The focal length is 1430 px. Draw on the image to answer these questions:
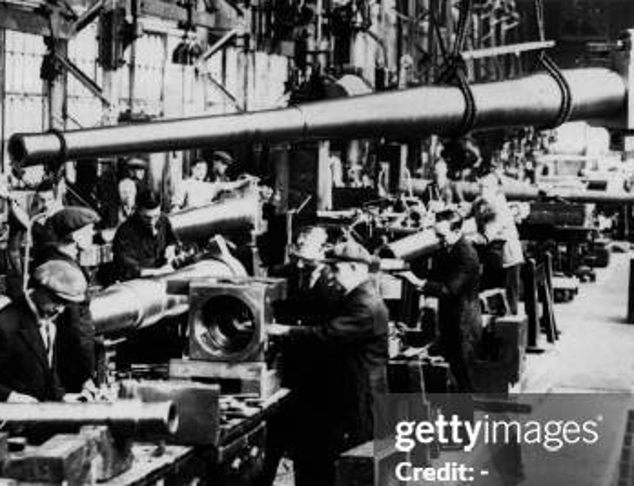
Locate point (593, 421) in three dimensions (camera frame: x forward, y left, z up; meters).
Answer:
(11.26, -2.16, -1.40)

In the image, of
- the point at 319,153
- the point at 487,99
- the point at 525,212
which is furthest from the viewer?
the point at 525,212

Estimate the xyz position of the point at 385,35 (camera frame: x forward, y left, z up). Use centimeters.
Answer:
(2671, -126, 383)

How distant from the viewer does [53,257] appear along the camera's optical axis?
7185 millimetres

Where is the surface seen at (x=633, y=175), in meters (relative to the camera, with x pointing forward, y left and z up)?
(26.75, -5.84, 1.24)

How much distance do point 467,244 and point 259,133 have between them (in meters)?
6.55

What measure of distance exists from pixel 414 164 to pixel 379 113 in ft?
55.5

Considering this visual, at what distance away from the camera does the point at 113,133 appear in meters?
3.84

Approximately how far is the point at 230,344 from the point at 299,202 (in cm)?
595

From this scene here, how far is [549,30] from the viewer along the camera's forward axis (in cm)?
3849

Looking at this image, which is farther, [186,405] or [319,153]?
[319,153]

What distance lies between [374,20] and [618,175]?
5239mm

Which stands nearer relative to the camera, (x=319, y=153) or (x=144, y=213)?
(x=144, y=213)

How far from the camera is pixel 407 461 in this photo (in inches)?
295

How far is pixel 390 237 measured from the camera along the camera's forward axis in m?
12.9

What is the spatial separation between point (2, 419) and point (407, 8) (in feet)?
81.2

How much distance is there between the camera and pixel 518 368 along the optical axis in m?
11.2

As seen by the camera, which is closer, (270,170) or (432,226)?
(432,226)

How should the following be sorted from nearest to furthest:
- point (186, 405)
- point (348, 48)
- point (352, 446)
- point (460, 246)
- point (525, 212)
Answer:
point (186, 405), point (352, 446), point (460, 246), point (525, 212), point (348, 48)

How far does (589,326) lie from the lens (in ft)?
54.9

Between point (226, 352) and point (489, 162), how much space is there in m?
13.4

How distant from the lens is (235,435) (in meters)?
6.58

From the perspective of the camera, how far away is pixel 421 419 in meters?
9.35
